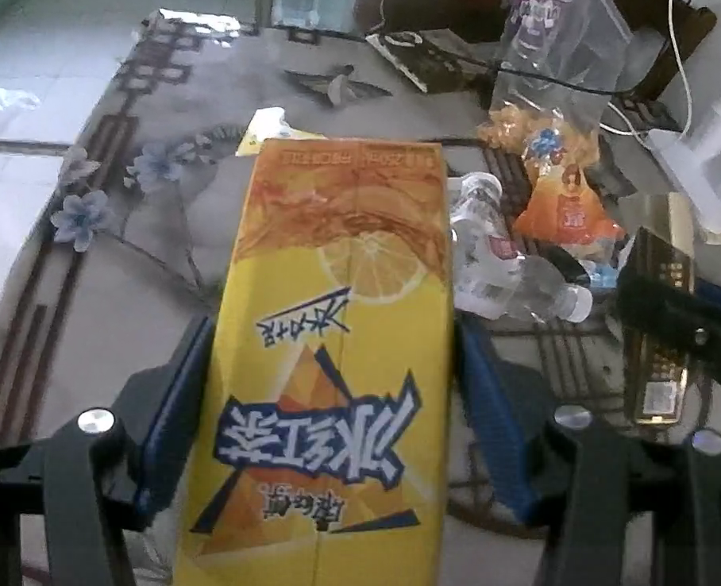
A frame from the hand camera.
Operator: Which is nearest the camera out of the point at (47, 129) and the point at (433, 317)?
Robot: The point at (433, 317)
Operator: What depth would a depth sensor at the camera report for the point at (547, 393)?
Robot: 9.1 cm
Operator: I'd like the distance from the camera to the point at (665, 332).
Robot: 14.2 cm
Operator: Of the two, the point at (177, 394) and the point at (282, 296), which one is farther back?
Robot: The point at (282, 296)
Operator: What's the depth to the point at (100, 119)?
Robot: 43.3 cm
